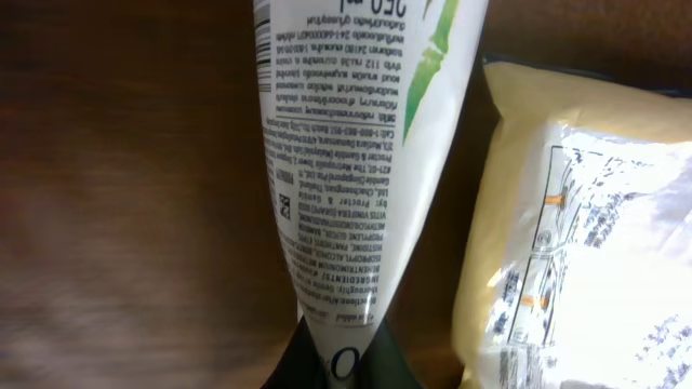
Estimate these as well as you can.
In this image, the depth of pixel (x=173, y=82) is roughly 4.5 inches.
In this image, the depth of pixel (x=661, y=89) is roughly 5.1 inches.
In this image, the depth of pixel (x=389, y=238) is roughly 2.6 inches.
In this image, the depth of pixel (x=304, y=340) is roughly 2.8 inches.
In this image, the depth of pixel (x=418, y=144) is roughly 2.5 inches.
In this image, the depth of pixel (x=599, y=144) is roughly 3.9 inches.
